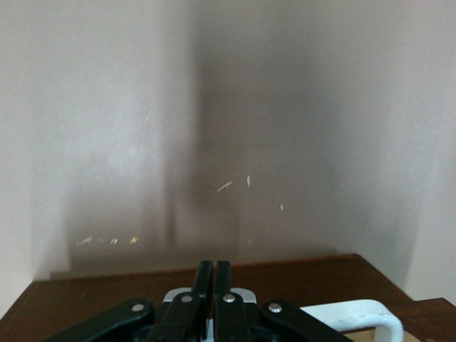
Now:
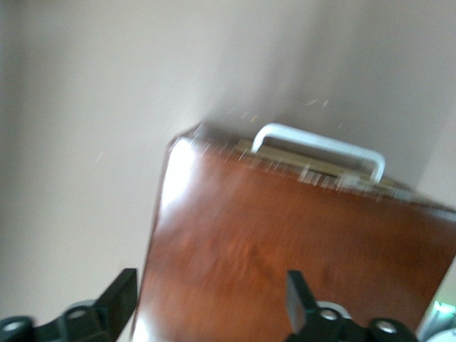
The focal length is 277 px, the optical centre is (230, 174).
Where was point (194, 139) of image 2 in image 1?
out of view
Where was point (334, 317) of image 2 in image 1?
on the gripper
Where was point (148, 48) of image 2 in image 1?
out of view
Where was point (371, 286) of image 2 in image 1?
out of view
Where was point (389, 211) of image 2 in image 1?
out of view
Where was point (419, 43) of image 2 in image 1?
[372, 47]
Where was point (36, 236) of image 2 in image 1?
out of view
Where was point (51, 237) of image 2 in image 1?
out of view
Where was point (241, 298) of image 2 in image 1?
out of view
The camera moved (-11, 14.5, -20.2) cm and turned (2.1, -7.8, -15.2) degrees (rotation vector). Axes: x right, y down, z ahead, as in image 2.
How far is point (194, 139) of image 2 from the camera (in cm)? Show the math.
Match in image 1: out of view, so can't triangulate
Depth by eye ≈ 29.5 cm
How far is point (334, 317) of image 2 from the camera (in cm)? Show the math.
Match in image 1: it moves with the camera, so can't triangulate
Depth by eye ≈ 10.6 cm
